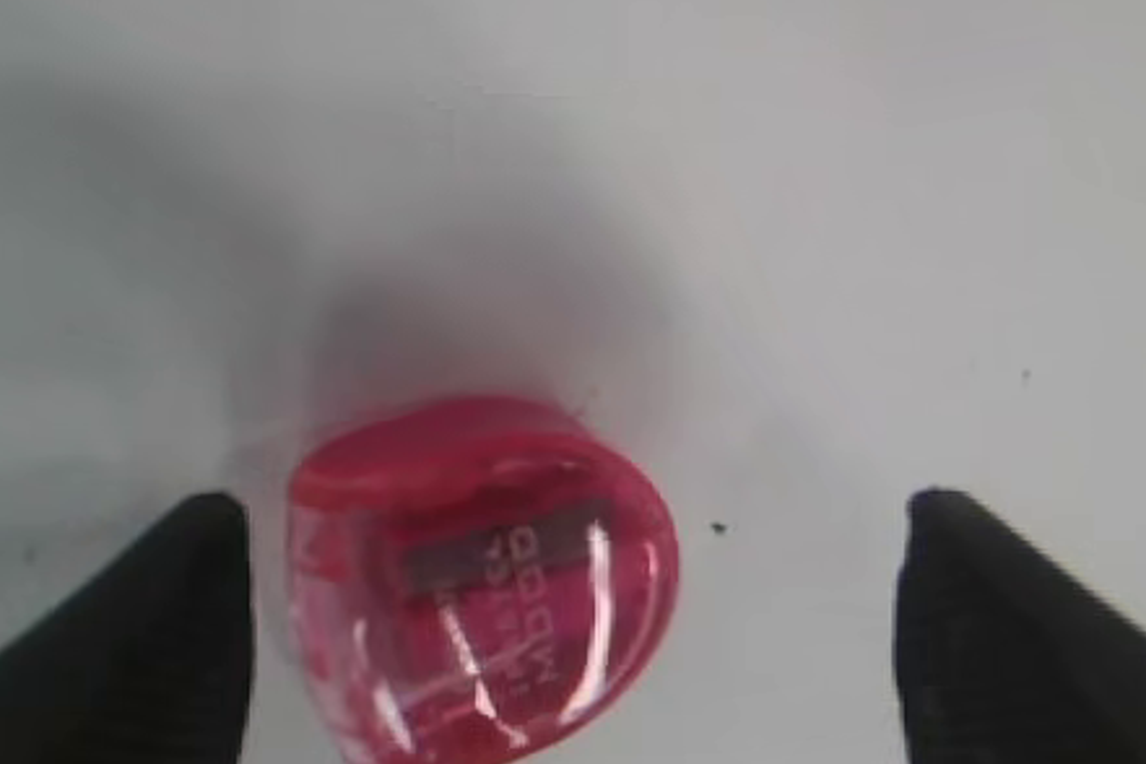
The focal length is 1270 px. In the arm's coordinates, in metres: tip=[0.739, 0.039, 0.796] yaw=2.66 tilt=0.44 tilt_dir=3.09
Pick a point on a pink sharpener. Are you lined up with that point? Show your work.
Pink sharpener: pixel (482, 588)
Where the gripper would land: (528, 533)
Error right in the picture ≈ -0.005 m
Error up in the picture ≈ -0.005 m
Picture right, in the arm's axes = (cos(yaw), sin(yaw)) = (cos(2.66), sin(2.66)) = (-0.886, 0.463)
Picture up, in the arm's axes = (-sin(yaw), cos(yaw)) = (-0.463, -0.886)
Move = error right · picture right + error up · picture up = -0.005 · (-0.886, 0.463) + (-0.005) · (-0.463, -0.886) = (0.007, 0.002) m
Goal = tip + move = (0.739, 0.039) + (0.007, 0.002) = (0.746, 0.041) m
Length of the move = √(0.007² + 0.002²) = 0.007 m
Lined up (within 0.02 m)? 0.007 < 0.02, so yes
